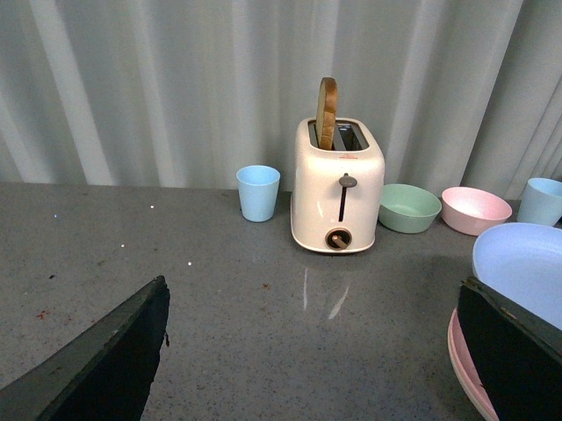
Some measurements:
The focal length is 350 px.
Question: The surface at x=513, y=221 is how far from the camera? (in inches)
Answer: 26.5in

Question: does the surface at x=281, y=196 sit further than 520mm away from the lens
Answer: yes

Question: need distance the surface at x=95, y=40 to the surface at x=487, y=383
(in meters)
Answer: 0.736m

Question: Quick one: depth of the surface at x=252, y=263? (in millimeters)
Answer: 543mm

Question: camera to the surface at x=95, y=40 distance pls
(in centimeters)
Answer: 61.2cm

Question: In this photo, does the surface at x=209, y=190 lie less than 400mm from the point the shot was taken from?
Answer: no

